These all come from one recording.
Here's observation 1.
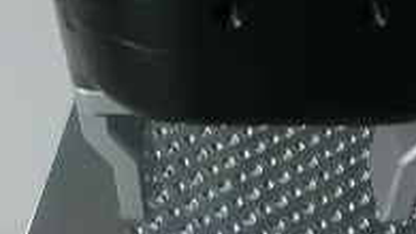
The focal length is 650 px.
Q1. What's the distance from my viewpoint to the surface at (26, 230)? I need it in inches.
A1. ~15.2 inches

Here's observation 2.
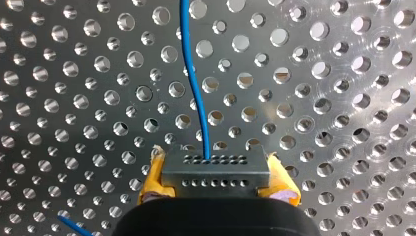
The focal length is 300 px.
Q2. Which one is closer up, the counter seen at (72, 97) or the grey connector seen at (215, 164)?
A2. the grey connector

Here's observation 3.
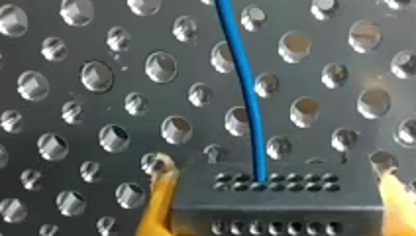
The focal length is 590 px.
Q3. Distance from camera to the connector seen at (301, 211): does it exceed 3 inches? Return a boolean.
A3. true

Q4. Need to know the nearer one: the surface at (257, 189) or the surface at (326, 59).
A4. the surface at (257, 189)

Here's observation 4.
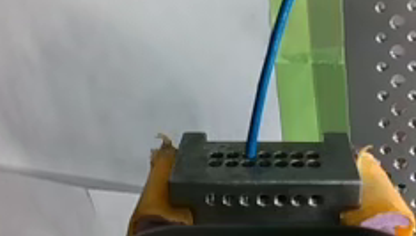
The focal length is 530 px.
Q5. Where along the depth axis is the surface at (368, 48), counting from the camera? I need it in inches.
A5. ~13.7 inches

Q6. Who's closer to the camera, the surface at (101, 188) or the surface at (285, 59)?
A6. the surface at (285, 59)

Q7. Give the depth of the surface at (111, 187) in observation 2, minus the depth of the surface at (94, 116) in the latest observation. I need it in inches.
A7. -9.9 inches

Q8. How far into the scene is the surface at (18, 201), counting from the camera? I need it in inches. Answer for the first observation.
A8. ~15.6 inches

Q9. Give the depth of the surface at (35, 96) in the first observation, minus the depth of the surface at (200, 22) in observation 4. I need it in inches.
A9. 2.4 inches

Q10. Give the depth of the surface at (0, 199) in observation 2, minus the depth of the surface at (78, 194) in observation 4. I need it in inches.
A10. -10.6 inches

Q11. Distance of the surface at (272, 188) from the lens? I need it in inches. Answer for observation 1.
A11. ~17.4 inches

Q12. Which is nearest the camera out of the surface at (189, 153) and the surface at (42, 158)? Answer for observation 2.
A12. the surface at (189, 153)

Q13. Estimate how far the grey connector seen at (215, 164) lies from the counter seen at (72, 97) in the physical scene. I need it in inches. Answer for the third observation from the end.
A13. ~4.4 inches

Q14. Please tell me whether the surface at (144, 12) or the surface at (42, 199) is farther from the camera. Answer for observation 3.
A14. the surface at (42, 199)

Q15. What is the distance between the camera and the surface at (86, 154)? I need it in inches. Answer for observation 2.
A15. ~7.8 inches

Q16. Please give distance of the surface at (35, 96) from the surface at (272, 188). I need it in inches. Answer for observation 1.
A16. ~6.9 inches

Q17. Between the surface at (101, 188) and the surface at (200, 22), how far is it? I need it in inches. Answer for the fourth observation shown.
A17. ~7.1 inches

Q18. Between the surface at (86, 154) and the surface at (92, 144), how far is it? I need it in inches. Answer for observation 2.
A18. ~0.4 inches

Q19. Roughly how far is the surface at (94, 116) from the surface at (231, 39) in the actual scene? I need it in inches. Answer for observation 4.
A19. ~5.6 inches

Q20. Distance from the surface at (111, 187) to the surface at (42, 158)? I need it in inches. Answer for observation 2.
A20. ~1.9 inches

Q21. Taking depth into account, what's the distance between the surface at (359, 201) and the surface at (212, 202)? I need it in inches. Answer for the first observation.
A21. ~4.4 inches

